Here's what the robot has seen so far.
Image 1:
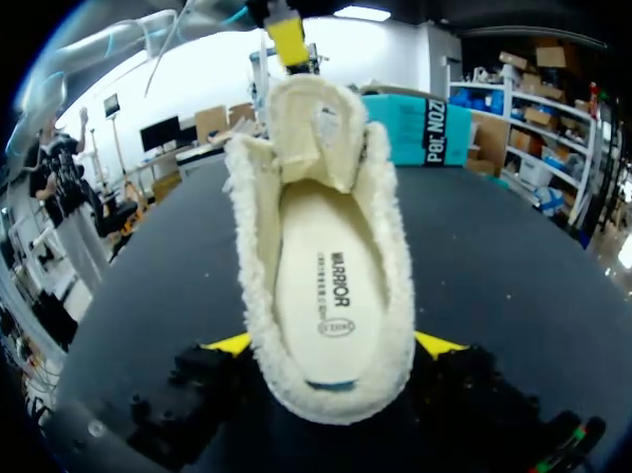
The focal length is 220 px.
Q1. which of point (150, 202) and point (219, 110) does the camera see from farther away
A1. Point (150, 202) is more distant.

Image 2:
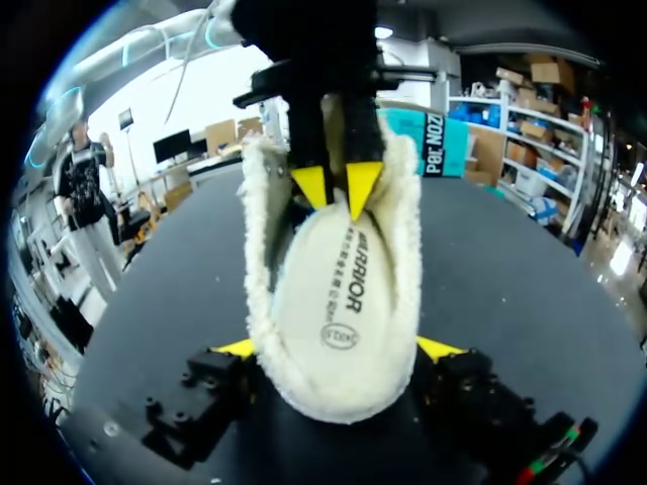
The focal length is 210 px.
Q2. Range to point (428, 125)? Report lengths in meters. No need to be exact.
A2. The camera is 0.3 m from point (428, 125).

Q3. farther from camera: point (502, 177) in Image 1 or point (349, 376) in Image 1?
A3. The more distant is point (502, 177) in Image 1.

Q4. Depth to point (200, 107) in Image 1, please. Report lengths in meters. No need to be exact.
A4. Roughly 2.4 m from the viewpoint.

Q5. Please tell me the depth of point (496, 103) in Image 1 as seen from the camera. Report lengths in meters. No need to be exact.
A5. Approximately 1.6 m.

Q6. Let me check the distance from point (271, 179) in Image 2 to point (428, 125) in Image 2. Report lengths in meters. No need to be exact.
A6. My estimate is 0.4 m.

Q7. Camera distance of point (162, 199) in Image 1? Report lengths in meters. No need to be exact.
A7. Somewhere near 2.4 m.

